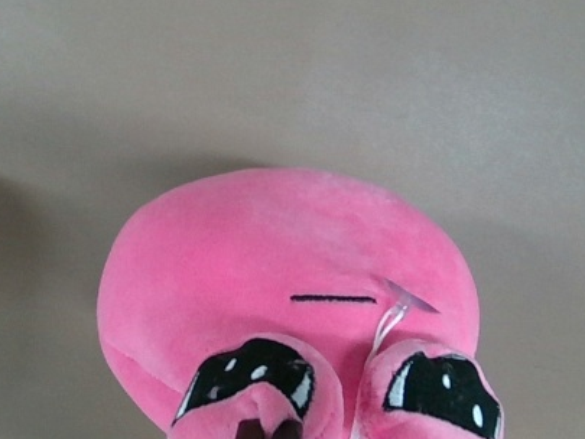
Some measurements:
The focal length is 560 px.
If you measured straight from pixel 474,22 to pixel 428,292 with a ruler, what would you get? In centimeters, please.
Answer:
26.4 cm
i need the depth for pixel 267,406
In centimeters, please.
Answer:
15.9 cm
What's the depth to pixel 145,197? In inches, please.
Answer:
17.5 in
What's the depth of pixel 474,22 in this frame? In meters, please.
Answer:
0.406 m
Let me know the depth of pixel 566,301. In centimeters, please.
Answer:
42.9 cm
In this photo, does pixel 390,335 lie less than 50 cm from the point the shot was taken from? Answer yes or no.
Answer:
yes
